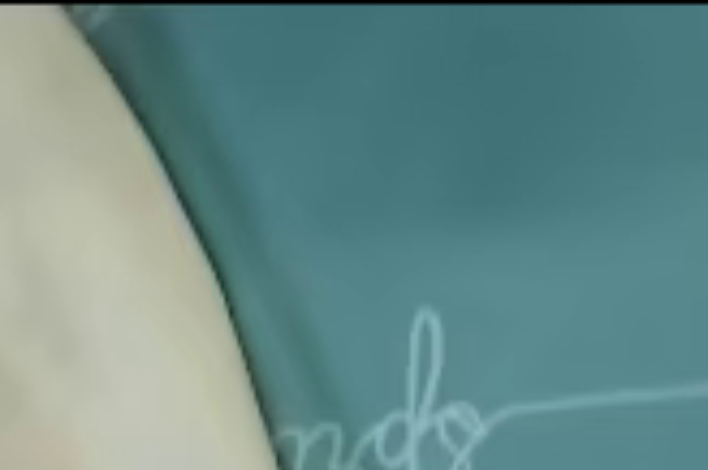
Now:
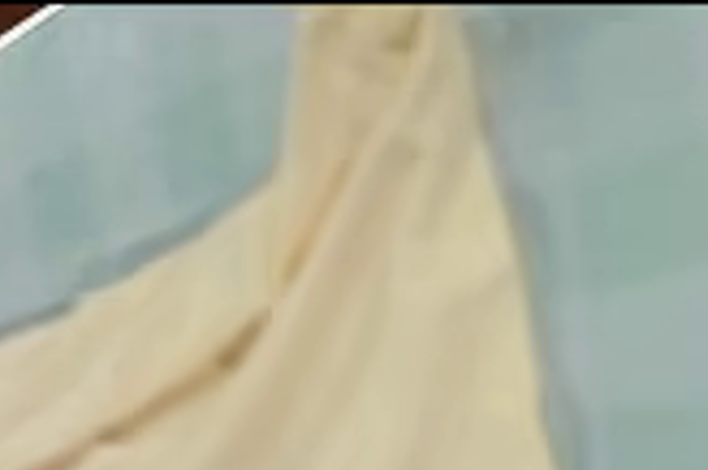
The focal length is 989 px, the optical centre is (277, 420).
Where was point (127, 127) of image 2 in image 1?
out of view
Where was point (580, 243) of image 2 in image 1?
out of view
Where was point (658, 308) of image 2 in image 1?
out of view
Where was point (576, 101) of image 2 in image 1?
out of view
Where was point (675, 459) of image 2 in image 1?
out of view
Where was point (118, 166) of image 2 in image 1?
out of view
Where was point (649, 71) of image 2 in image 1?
out of view
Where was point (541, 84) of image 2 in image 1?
out of view
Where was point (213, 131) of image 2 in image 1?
out of view
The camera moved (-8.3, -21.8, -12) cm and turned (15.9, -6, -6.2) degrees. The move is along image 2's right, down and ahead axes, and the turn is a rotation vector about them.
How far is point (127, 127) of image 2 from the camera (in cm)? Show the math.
In image 1: out of view, so can't triangulate
Depth ≈ 40.3 cm
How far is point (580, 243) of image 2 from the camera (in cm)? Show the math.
In image 1: out of view, so can't triangulate
Depth ≈ 30.3 cm
